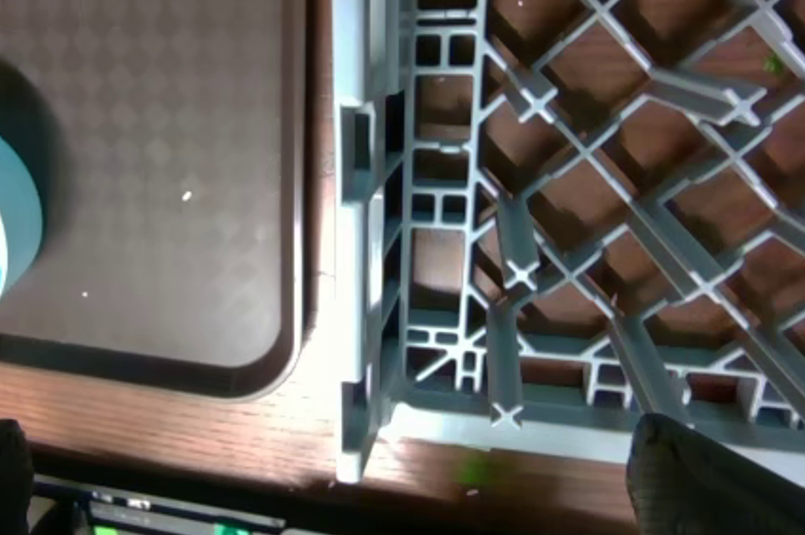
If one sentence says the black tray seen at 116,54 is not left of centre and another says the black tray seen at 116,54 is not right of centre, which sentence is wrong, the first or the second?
the first
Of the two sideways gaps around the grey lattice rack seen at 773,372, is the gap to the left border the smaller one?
no
